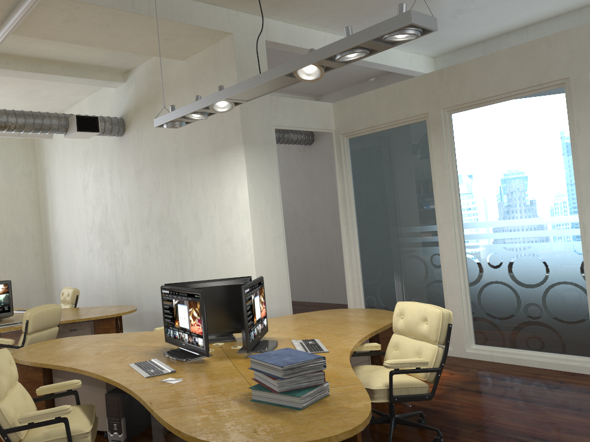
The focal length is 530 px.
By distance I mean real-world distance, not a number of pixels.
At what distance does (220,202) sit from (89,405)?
351 centimetres

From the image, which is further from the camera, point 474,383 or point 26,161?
point 26,161

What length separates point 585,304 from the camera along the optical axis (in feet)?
19.6

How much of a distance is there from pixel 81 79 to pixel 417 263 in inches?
219

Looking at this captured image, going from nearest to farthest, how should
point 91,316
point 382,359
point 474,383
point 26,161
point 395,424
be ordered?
1. point 395,424
2. point 382,359
3. point 474,383
4. point 91,316
5. point 26,161

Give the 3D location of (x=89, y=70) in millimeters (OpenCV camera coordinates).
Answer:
(-3165, -2357, 7828)

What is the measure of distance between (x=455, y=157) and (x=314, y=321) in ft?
8.94

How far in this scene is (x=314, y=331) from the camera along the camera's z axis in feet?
16.4

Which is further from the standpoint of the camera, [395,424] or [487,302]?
[487,302]

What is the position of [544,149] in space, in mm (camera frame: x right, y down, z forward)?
(2534, -741, 6119)

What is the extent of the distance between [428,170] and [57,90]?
6144 millimetres

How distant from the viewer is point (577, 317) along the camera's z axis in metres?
6.01

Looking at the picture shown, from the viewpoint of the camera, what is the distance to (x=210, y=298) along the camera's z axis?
4764mm

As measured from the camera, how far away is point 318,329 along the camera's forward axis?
5048 mm

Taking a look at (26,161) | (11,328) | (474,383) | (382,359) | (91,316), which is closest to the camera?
(382,359)

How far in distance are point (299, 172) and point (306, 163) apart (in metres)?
0.27

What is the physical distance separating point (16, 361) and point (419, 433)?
11.3ft

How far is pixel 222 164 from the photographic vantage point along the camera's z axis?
266 inches

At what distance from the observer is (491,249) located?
6.53 metres

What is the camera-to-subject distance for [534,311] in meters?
6.28

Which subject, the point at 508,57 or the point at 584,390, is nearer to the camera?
the point at 584,390

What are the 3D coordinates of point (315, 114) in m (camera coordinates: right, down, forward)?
(0.26, -1.47, 7.49)

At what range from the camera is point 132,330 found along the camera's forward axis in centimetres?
855
